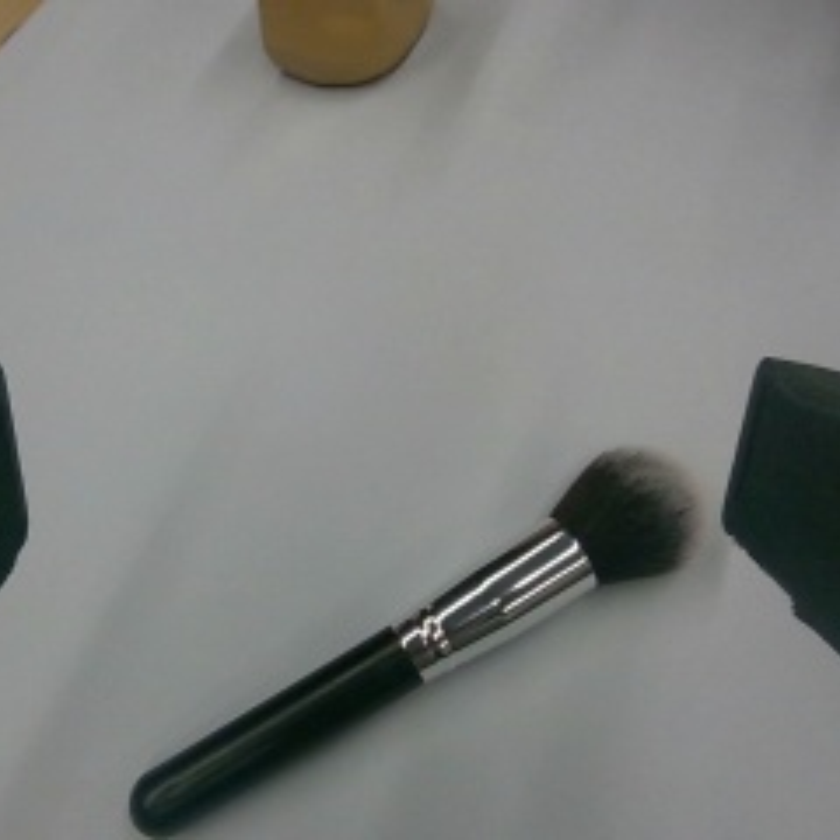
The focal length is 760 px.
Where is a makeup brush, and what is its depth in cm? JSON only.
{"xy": [614, 537], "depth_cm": 19.0}
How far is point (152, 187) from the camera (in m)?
0.33
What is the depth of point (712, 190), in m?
0.26
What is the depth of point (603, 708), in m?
0.19
